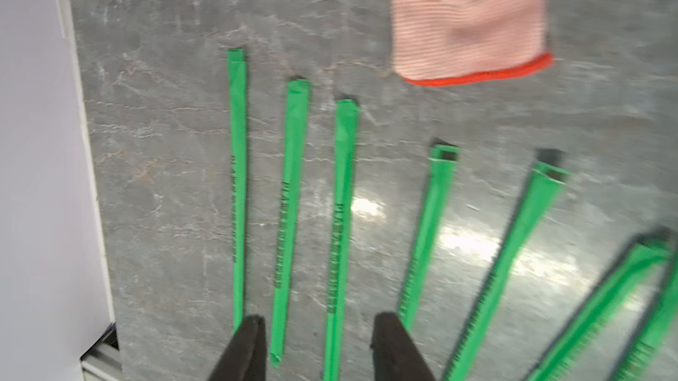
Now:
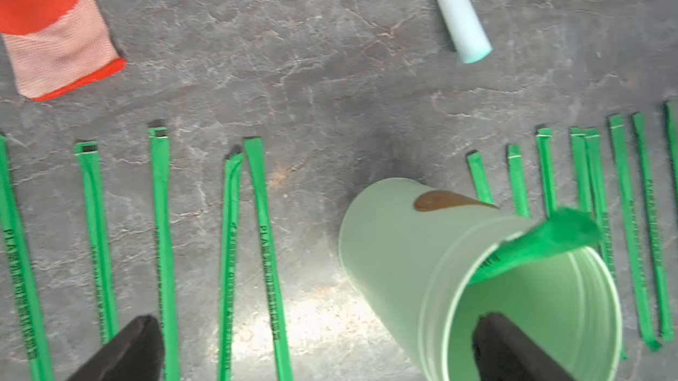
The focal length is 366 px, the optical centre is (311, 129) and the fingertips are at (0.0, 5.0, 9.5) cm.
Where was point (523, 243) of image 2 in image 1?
out of view
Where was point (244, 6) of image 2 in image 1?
out of view
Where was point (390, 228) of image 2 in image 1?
out of view
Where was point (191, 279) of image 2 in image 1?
[507, 335]
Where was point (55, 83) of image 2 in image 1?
[442, 69]
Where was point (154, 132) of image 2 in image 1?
[544, 168]
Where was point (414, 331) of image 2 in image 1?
out of view
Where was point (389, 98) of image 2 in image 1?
out of view
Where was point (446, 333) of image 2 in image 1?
out of view
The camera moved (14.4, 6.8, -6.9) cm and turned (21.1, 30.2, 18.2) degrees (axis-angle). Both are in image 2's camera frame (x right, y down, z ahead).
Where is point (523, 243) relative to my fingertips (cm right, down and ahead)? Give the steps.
Match in image 1: out of view, so can't triangulate
Depth by eye ~ 14.9 cm
Right of the camera ~ 8.6 cm
Down from the camera ~ 4.4 cm
Offset = (right, down, depth) - fingertips = (8.6, 4.4, 14.9) - (0.0, 5.0, 9.5) = (8.6, -0.6, 5.4) cm
Would closing now pinch that exact spot? no
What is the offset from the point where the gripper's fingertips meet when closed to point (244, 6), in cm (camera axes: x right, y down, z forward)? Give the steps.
Match in image 1: out of view, so can't triangulate
Depth by eye ~ 29.5 cm
Right of the camera ~ -5.4 cm
Down from the camera ~ -9.3 cm
Offset = (right, down, depth) - fingertips = (-5.4, -9.3, 29.5) - (0.0, 5.0, 9.5) = (-5.4, -14.3, 20.0) cm
Would closing now pinch that exact spot? no
